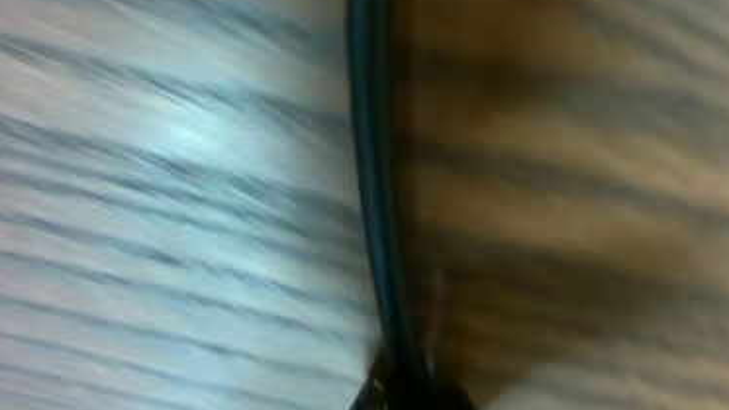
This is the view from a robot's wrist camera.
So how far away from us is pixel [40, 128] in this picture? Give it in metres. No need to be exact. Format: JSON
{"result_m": 0.08}
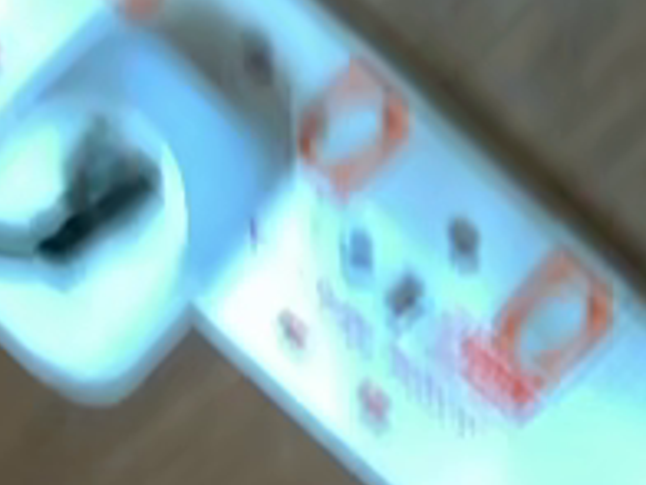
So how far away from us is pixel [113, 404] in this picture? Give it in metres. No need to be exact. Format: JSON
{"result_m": 0.27}
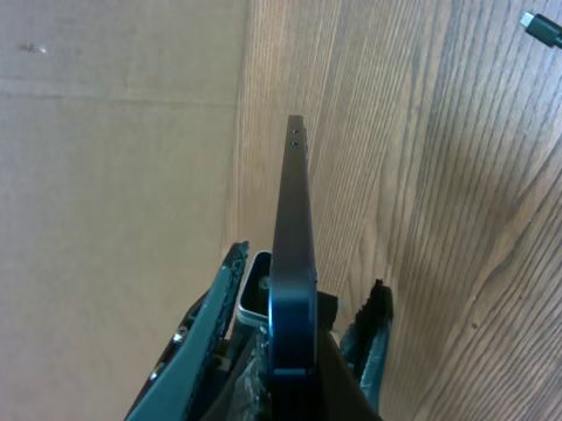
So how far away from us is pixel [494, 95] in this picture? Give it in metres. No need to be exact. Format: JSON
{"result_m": 0.26}
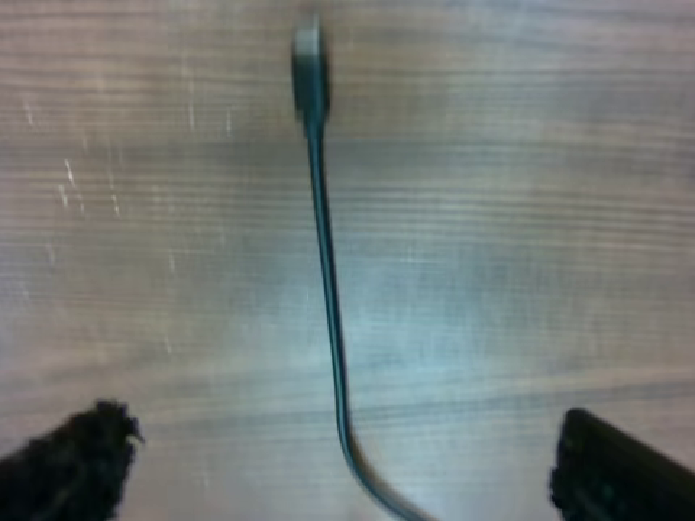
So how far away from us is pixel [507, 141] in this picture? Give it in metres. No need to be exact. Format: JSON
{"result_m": 0.15}
